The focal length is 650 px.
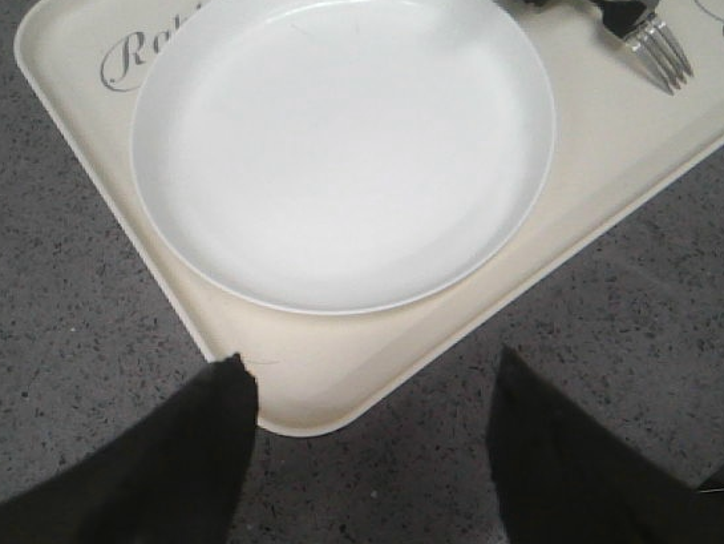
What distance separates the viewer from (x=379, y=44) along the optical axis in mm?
321

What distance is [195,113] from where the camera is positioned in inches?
12.21

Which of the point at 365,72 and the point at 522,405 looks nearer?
the point at 522,405

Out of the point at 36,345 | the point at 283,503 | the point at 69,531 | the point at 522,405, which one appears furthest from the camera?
the point at 36,345

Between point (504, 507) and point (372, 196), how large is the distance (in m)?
0.194

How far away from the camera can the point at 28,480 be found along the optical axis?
254mm

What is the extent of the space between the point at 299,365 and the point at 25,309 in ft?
0.399

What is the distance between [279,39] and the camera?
12.88 inches

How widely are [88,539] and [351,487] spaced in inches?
7.27

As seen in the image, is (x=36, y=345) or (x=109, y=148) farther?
(x=109, y=148)

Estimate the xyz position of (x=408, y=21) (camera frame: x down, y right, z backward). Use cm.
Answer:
(-12.5, 2.3, -32.5)

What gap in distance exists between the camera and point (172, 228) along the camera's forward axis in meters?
0.275

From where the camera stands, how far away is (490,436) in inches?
4.63

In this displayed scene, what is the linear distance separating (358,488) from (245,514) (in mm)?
42

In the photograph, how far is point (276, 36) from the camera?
327 millimetres

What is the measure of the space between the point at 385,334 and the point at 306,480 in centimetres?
6.4

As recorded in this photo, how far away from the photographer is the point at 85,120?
1.037 feet

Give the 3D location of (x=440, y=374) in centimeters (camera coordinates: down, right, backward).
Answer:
(4.0, 3.1, -25.8)

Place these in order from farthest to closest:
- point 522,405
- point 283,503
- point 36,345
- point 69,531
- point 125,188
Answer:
point 125,188
point 36,345
point 283,503
point 522,405
point 69,531

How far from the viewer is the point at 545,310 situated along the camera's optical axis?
26.5cm

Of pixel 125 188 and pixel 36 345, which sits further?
pixel 125 188

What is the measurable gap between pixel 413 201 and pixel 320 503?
0.130 m

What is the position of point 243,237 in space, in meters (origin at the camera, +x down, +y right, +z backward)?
(-0.015, -0.052, -0.285)
